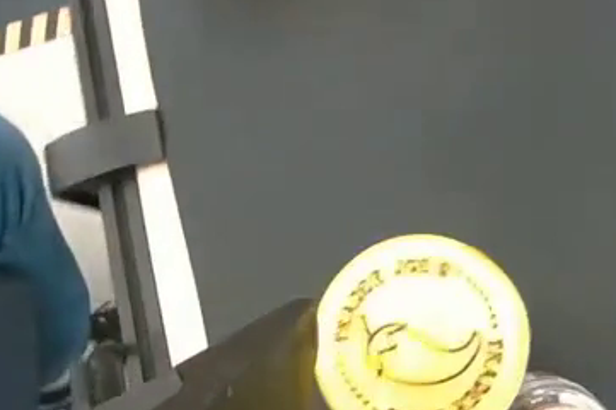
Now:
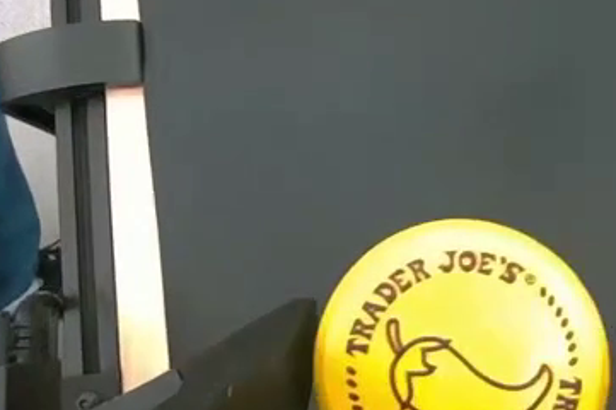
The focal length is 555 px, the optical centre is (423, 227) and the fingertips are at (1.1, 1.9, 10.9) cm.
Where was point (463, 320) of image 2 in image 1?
[413, 307]
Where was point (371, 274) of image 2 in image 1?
[345, 285]
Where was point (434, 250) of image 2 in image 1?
[387, 261]
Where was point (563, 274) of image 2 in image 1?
[486, 265]
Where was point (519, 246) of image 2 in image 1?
[450, 250]
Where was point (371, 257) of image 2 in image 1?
[344, 272]
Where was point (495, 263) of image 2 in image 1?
[431, 265]
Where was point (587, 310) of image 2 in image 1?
[505, 287]
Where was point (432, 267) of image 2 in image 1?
[386, 274]
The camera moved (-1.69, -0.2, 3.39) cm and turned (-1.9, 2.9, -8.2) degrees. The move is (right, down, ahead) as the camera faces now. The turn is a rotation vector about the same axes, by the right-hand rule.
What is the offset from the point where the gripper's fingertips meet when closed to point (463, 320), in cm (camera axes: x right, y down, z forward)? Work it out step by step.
In image 1: (413, 307)
Lens distortion: small
Without the rotation = (413, 307) rotated by (1.9, -2.9, 8.2) degrees = (375, 284)
Parallax in x = 375 − 463 = -88 px
Pixels from centre = 375 − 423 = -48 px
Depth = (focal length × move right − pixels from centre × move ahead) ÷ parallax = (555 × (-1.69) − (-48) × 3.39) ÷ (-88) = (-937.95 − (-162.72)) ÷ (-88) = -775.23 ÷ (-88) = 8.8 cm
Right of the camera = (x − centre x) × depth ÷ focal length = (463 − 423) × 8.8 ÷ 555 = 0.6 cm
Down from the camera = (y − centre y) × depth ÷ focal length = (320 − 227) × 8.8 ÷ 555 = 1.5 cm
Offset = (right, down, depth) − fingertips = (0.6, 1.5, 8.8) − (1.1, 1.9, 10.9) = (-0.5, -0.4, -2.1) cm
Between the fingers? maybe
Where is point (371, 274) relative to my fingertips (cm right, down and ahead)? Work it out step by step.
In image 1: (345, 285)
Lens distortion: small
Without the rotation = (345, 285) rotated by (1.9, -2.9, 8.2) degrees = (310, 253)
Parallax in x = 310 − 371 = -61 px
Pixels from centre = 310 − 423 = -113 px
Depth = (focal length × move right − pixels from centre × move ahead) ÷ parallax = (555 × (-1.69) − (-113) × 3.39) ÷ (-61) = (-937.95 − (-383.07)) ÷ (-61) = -554.88 ÷ (-61) = 9.1 cm
Right of the camera = (x − centre x) × depth ÷ focal length = (371 − 423) × 9.1 ÷ 555 = -0.9 cm
Down from the camera = (y − centre y) × depth ÷ focal length = (274 − 227) × 9.1 ÷ 555 = 0.8 cm
Offset = (right, down, depth) − fingertips = (-0.9, 0.8, 9.1) − (1.1, 1.9, 10.9) = (-2.0, -1.1, -1.8) cm
Between the fingers? maybe
